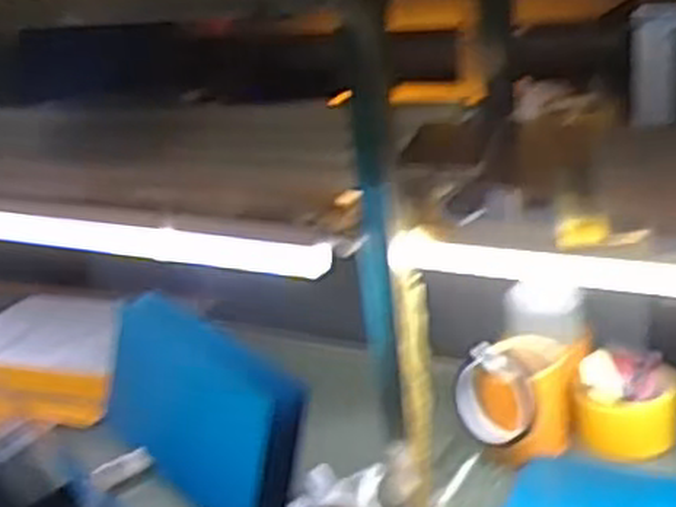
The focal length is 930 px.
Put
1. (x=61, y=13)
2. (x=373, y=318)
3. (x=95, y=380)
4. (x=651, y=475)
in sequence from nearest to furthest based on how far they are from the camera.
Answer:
(x=373, y=318) < (x=651, y=475) < (x=95, y=380) < (x=61, y=13)

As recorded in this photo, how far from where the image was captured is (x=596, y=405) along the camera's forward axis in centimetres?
94.3

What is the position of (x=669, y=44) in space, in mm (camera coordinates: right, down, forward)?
(553, -349, 1584)

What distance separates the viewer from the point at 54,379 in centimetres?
103.2

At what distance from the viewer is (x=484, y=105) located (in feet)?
3.182

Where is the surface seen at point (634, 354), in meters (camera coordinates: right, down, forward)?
(0.301, 0.103, 0.962)

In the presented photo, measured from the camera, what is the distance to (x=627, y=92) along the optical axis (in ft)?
5.660

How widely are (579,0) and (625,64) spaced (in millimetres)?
631

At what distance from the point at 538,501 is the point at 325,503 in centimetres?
19.9

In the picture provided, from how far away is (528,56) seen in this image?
1.736m

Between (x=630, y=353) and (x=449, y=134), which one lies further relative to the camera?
(x=630, y=353)

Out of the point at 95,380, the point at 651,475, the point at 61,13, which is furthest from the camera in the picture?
the point at 61,13

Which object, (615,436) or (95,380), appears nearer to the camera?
(615,436)

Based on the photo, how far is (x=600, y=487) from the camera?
35.22 inches

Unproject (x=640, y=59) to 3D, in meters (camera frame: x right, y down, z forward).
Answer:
(0.522, -0.336, 1.638)

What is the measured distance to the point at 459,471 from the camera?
924mm

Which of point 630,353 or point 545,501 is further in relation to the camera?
point 630,353

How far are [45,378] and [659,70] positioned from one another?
1.133m

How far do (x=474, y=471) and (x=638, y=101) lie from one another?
0.981 m

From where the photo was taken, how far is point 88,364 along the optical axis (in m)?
1.295

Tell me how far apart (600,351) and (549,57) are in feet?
3.018

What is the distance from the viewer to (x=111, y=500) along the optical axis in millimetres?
904

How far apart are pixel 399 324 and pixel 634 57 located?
1.060 m
